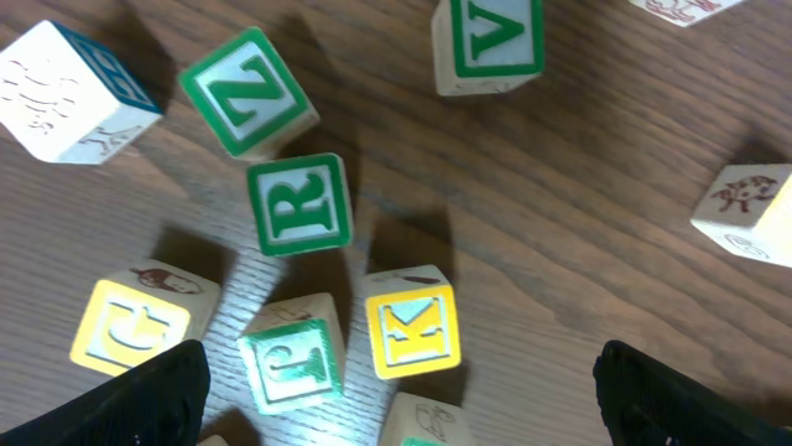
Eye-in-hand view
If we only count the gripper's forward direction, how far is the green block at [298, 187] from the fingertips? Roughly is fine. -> 2 inches
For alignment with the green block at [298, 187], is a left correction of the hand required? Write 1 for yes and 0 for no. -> 1
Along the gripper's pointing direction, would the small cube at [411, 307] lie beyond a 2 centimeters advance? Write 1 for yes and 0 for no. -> 1
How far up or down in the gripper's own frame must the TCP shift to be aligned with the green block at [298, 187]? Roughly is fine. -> 1 inch up
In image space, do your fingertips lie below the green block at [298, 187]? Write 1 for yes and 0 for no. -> 1
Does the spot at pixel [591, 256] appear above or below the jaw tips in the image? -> above
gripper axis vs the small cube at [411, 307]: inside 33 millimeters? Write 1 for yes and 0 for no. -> 1
